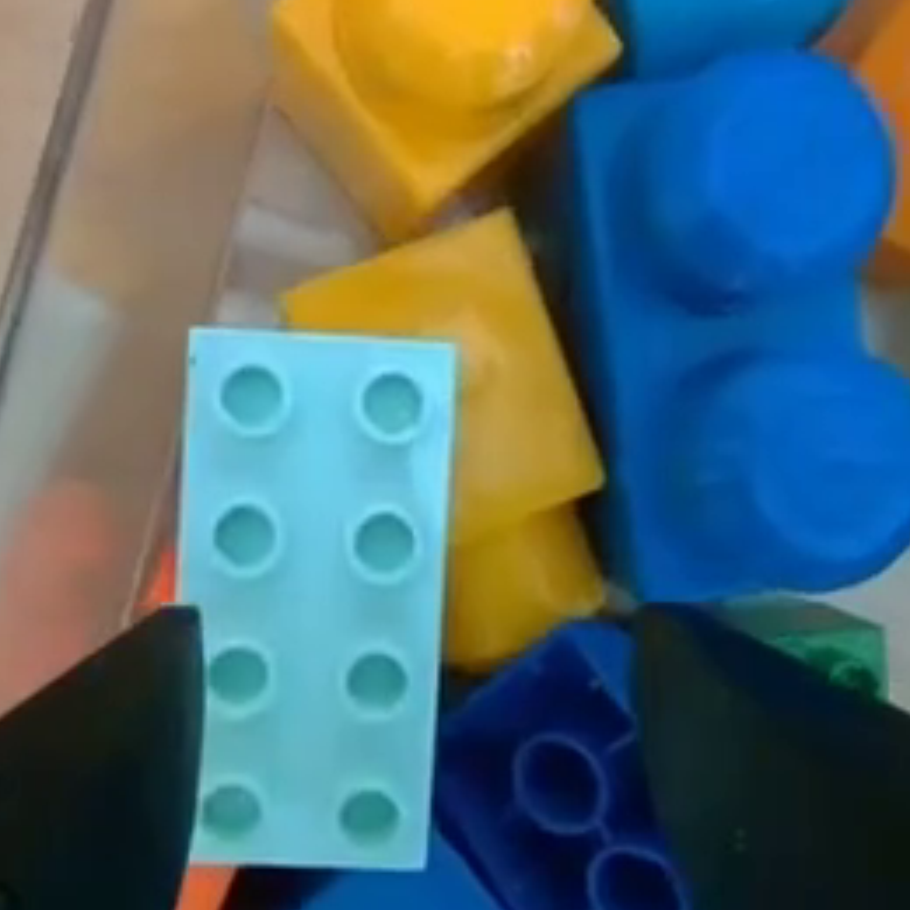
(1) If a divider were set up midway between the small green brick located at (817, 628) and the orange-yellow brick located at (446, 40), which compartment would the orange-yellow brick located at (446, 40) end up in, from the camera's view: left or right?
Solution: left
(2) Of two statements, 'the small green brick located at (817, 628) is left of the centre' and 'the small green brick located at (817, 628) is right of the centre', which is true, the first or the second?
Solution: the second
